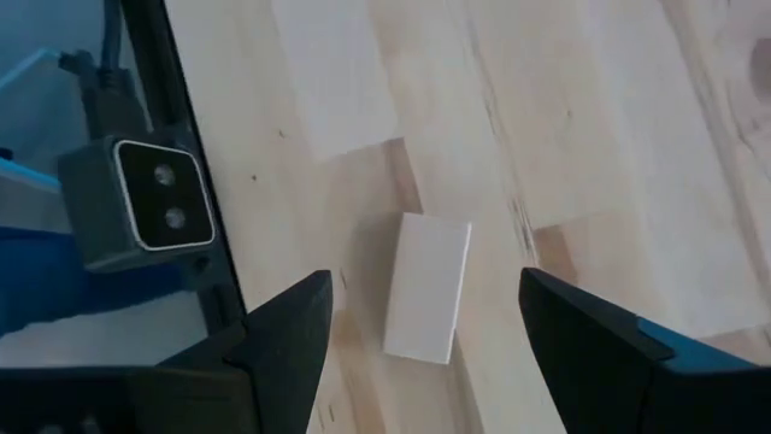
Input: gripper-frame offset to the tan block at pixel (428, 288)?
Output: 0.4 cm right; 2.8 cm down; 4.5 cm forward
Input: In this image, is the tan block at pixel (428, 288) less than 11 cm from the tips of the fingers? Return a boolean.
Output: True
